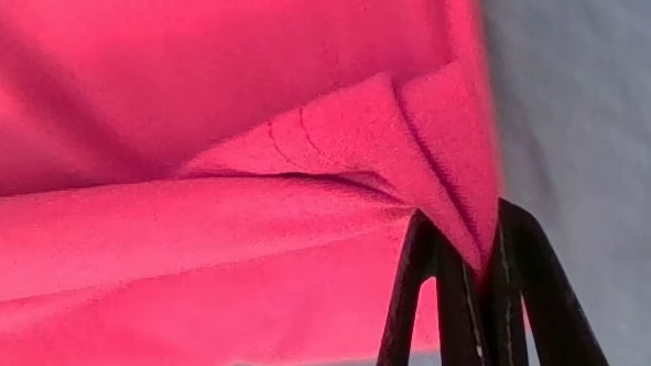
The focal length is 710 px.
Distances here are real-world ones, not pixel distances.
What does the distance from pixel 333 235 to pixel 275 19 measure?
44 millimetres

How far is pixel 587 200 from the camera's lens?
15.3 centimetres

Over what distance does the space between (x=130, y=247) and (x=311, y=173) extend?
42mm

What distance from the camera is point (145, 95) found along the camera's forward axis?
150 millimetres

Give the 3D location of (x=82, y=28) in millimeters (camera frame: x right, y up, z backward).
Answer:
(-47, 30, -146)

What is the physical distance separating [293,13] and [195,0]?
1.9cm

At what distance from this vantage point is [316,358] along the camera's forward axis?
0.598 ft

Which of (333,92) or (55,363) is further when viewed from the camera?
(55,363)

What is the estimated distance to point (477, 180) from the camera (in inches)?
5.07

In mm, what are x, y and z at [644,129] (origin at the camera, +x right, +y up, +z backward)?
(67, 11, -143)

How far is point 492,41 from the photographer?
5.38 inches

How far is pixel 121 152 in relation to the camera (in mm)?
156

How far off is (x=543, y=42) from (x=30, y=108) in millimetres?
104

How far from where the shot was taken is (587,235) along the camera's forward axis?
15.9 cm

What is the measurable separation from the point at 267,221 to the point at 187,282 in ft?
0.13

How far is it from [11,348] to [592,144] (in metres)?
0.15

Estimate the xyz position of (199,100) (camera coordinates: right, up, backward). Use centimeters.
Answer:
(-2.5, 1.6, -14.9)

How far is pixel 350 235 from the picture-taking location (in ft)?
0.48

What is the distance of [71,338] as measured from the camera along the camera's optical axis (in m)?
0.18
